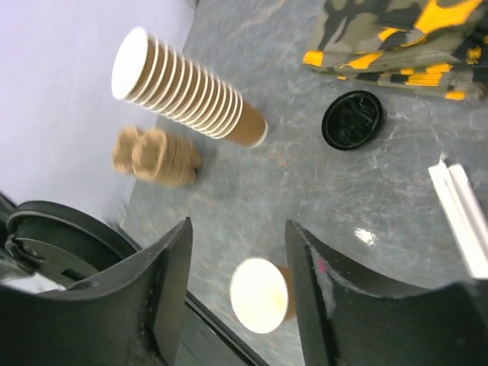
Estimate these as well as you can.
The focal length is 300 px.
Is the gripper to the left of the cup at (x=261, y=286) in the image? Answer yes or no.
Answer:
yes
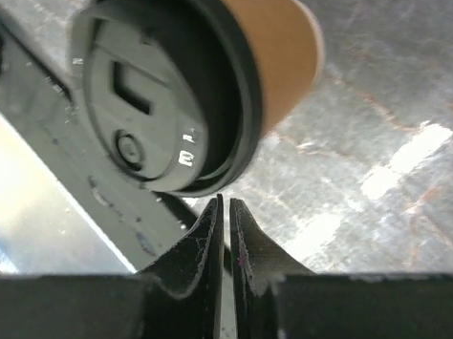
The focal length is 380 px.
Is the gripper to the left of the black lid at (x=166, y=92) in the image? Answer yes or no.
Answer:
no
